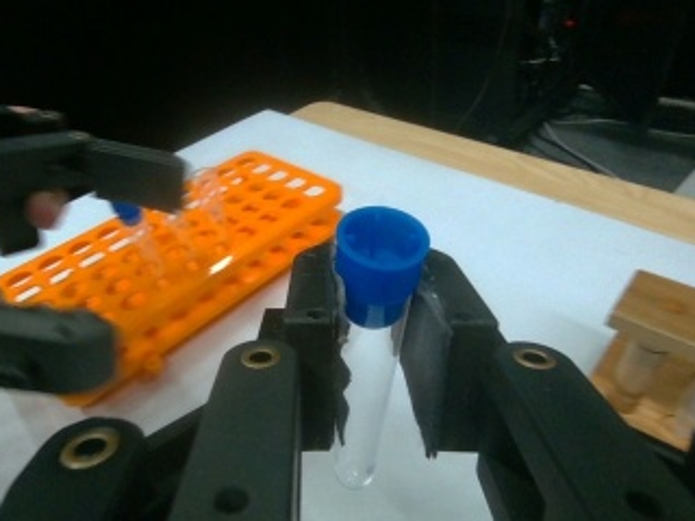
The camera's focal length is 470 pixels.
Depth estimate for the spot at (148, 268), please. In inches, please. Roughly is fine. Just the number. 12
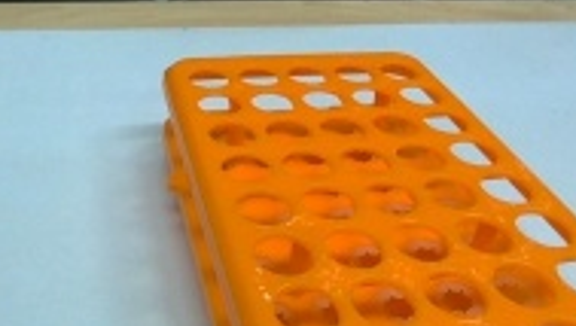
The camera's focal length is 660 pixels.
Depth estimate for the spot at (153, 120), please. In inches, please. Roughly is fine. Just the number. 13
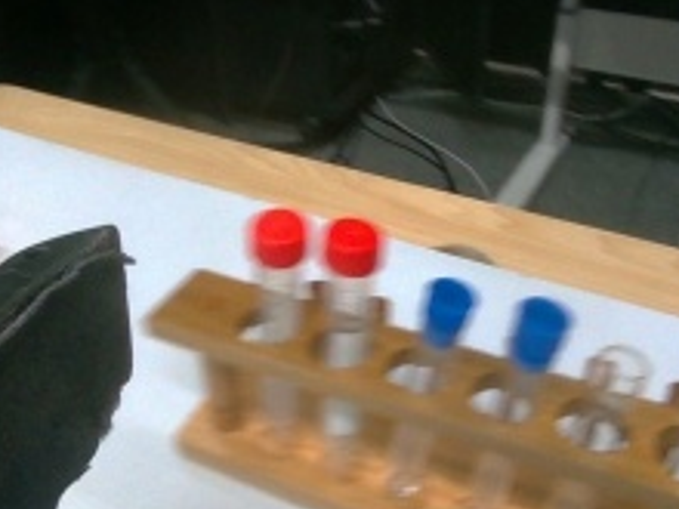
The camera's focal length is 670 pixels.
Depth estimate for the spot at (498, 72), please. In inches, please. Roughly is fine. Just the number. 86
